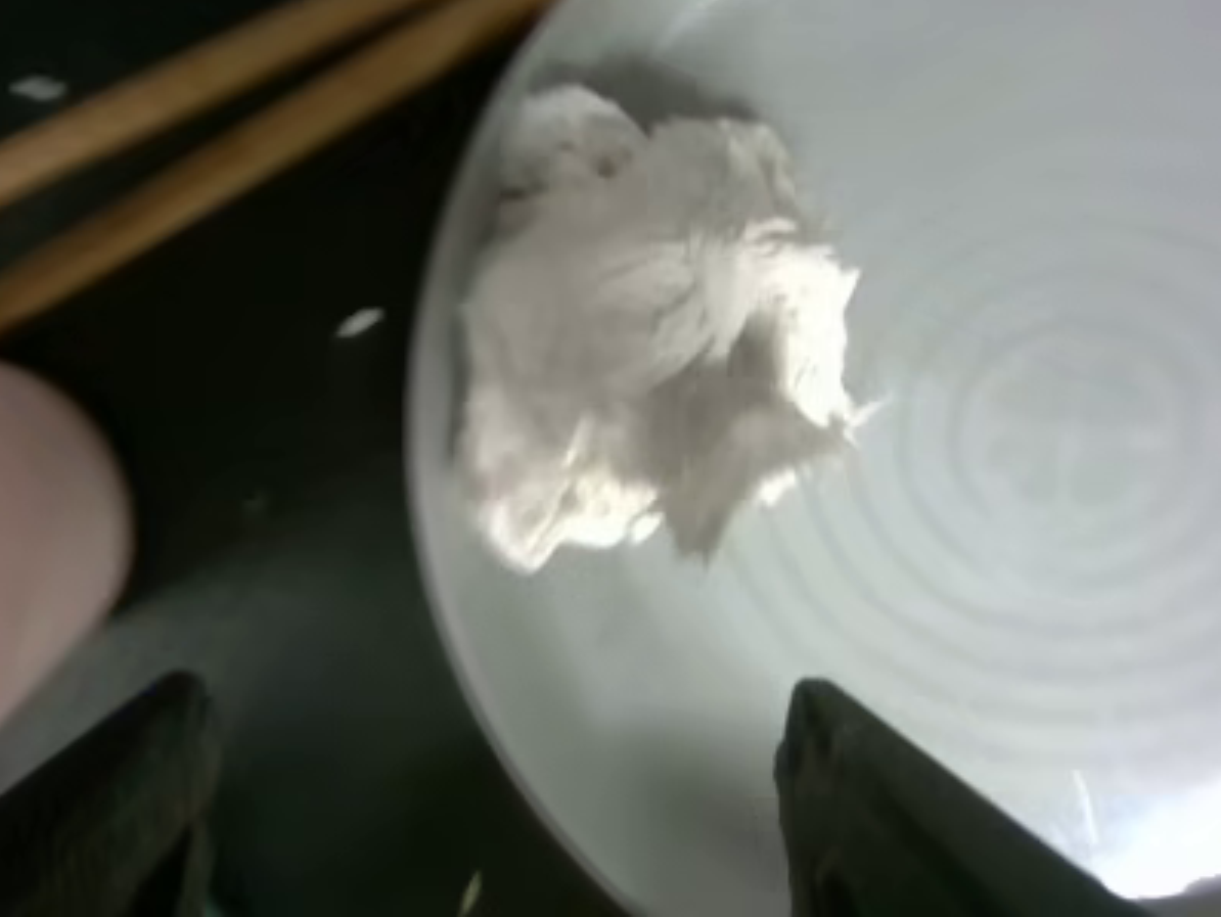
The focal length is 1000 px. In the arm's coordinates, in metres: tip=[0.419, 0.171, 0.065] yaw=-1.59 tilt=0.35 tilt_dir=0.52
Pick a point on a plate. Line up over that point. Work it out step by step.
Plate: pixel (1090, 29)
Where the gripper would land: (565, 539)
Error right in the picture ≈ 0.072 m
Error up in the picture ≈ 0.075 m
Picture right, in the arm's axes = (cos(yaw), sin(yaw)) = (cos(-1.59), sin(-1.59)) = (-0.019, -1.000)
Picture up, in the arm's axes = (-sin(yaw), cos(yaw)) = (1.000, -0.019)
Move = error right × picture right + error up × picture up = 0.072 × (-0.019, -1.000) + 0.075 × (1.000, -0.019) = (0.074, -0.073) m
Goal = tip + move = (0.419, 0.171) + (0.074, -0.073) = (0.493, 0.098) m
Length of the move = √(0.074² + (-0.073)²) = 0.104 m
Lined up before moving (within 0.02 m)? 0.104 ≥ 0.02, so no
